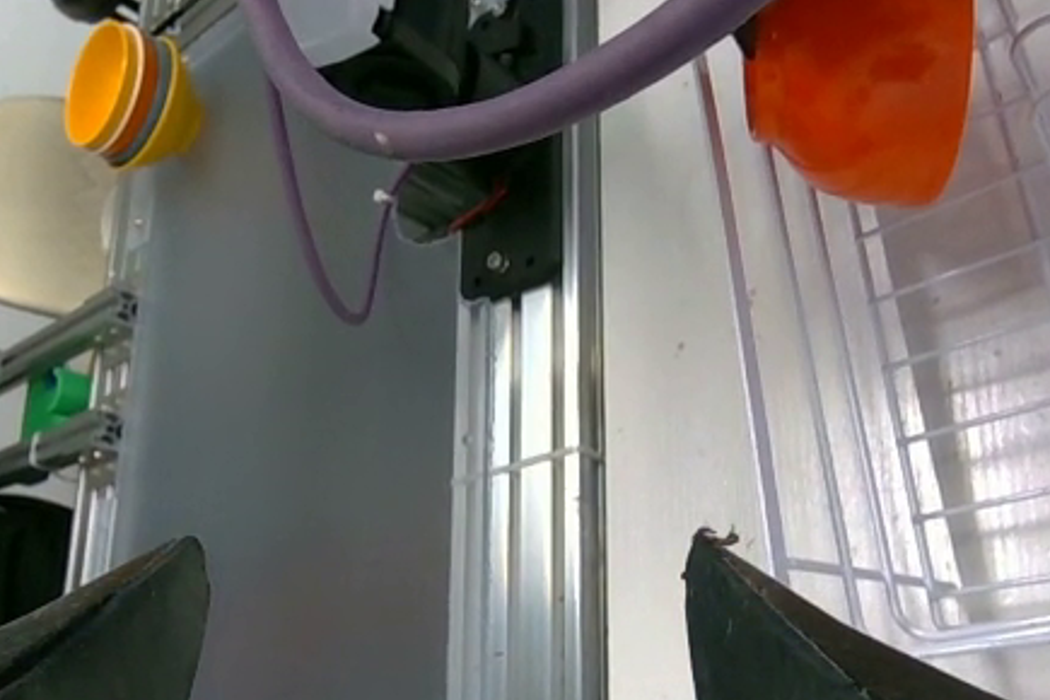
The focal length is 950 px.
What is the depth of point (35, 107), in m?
1.51
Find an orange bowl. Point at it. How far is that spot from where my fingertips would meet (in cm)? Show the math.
Where the fingertips would meet: pixel (442, 564), depth ≈ 14.9 cm
Orange bowl: pixel (860, 63), depth ≈ 29.3 cm
Forward = object depth − fingertip depth = 29.3 − 14.9 = 14.4 cm
Right of the fingertips ≈ 12.5 cm
Down from the fingertips ≈ -13.8 cm
Total distance = √(forward² + right² + down²) = √(14.4² + 12.5² + (-13.8)²) = 23.5 cm
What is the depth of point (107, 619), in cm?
11.1
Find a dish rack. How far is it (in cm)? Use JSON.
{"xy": [983, 372], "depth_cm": 36.6}
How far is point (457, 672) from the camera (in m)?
0.52
